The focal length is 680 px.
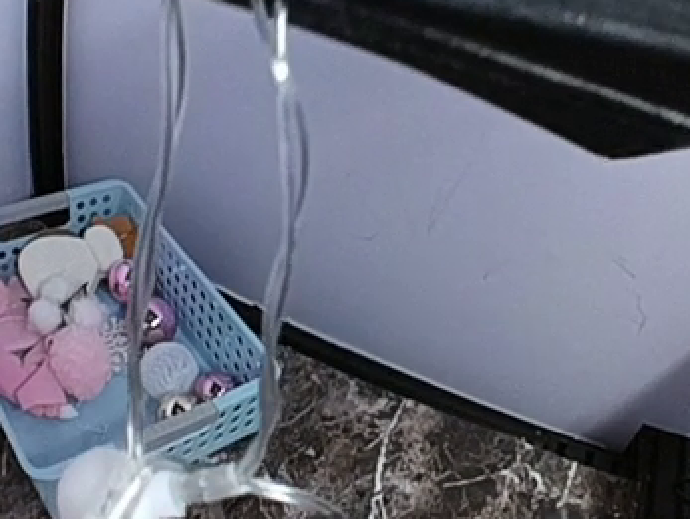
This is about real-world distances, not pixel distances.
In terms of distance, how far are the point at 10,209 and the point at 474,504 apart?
0.490 meters

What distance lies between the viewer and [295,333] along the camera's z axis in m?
0.712

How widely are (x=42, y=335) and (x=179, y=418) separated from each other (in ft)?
0.613

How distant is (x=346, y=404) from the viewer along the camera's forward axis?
608 mm

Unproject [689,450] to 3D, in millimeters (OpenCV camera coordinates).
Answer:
(338, 201, 609)

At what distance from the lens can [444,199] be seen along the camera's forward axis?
593mm

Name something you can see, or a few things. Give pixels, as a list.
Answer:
- wire (271,297)

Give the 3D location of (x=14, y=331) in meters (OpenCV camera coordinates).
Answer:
(-0.296, 0.070, 0.565)

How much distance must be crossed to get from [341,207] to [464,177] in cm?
12.8

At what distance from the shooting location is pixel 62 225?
0.652m

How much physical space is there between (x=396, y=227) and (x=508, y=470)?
0.242 metres

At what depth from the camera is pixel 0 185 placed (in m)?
0.725

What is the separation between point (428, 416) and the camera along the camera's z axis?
1.998ft

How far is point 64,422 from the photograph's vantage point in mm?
525

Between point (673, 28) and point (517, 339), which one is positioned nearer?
point (673, 28)

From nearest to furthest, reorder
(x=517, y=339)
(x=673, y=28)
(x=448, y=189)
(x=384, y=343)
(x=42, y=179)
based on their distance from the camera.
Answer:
(x=673, y=28) → (x=448, y=189) → (x=517, y=339) → (x=384, y=343) → (x=42, y=179)

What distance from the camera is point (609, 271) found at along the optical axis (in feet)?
1.845

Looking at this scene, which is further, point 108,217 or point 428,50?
point 108,217
